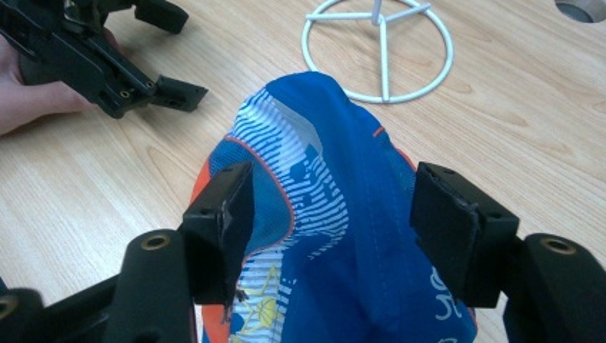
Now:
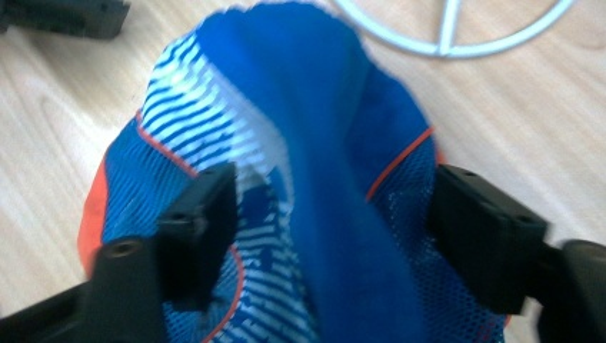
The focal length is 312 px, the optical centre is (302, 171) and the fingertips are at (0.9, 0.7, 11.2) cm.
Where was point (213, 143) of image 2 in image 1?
[272, 142]
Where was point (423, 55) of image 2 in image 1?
[375, 102]
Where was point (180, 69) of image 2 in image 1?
[254, 108]
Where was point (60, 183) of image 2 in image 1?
[160, 196]
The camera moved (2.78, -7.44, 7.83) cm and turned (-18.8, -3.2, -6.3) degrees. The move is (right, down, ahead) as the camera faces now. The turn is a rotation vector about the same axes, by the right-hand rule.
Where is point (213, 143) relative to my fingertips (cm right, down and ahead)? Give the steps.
Same point in image 1: (272, 142)
Lens distortion: small
With the camera's turn undone = (272, 142) rotated by (18.8, 3.2, 6.3) degrees = (297, 29)
Parallax in y = 29 - 143 = -114 px
Pixels from centre = 29 - 171 = -142 px
Depth = (focal length × move down - pixels from centre × move ahead) / parallax = (312 × (-7.44) - (-142) × 7.83) / (-114) = (-2321.28 - (-1111.86)) / (-114) = -1209.42 / (-114) = 10.6 cm
Right of the camera = (x - centre x) × depth / focal length = (213 - 302) × 10.6 / 312 = -3.0 cm
Down from the camera = (y - centre y) × depth / focal length = (143 - 171) × 10.6 / 312 = -1.0 cm
Offset = (right, down, depth) - fingertips = (-3.0, -1.0, 10.6) - (0.9, 0.7, 11.2) = (-3.9, -1.7, -0.6) cm
Would the fingertips close on that exact spot? maybe
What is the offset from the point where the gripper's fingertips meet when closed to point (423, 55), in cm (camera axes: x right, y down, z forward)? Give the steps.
Same point in image 1: (375, 102)
Lens distortion: small
With the camera's turn undone = (375, 102) rotated by (18.8, 3.2, 6.3) degrees = (420, -9)
Parallax in y = -9 - 55 = -64 px
Pixels from centre = -9 - 171 = -180 px
Depth = (focal length × move down - pixels from centre × move ahead) / parallax = (312 × (-7.44) - (-180) × 7.83) / (-64) = (-2321.28 - (-1409.4)) / (-64) = -911.88 / (-64) = 14.2 cm
Right of the camera = (x - centre x) × depth / focal length = (423 - 302) × 14.2 / 312 = 5.5 cm
Down from the camera = (y - centre y) × depth / focal length = (55 - 171) × 14.2 / 312 = -5.3 cm
Offset = (right, down, depth) - fingertips = (5.5, -5.3, 14.2) - (0.9, 0.7, 11.2) = (4.6, -6.0, 3.0) cm
Would the fingertips close on that exact spot? no
